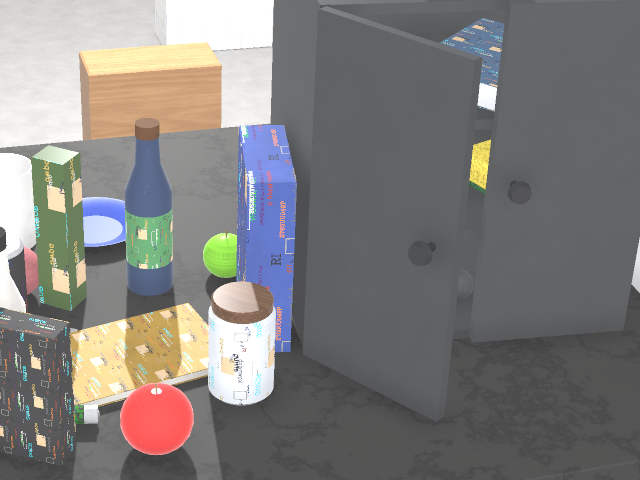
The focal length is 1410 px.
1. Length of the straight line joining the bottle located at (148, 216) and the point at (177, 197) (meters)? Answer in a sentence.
That's roughly 0.30 metres.
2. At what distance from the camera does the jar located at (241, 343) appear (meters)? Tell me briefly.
Looks like 1.58 metres.
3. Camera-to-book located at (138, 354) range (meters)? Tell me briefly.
Looks like 1.69 metres.
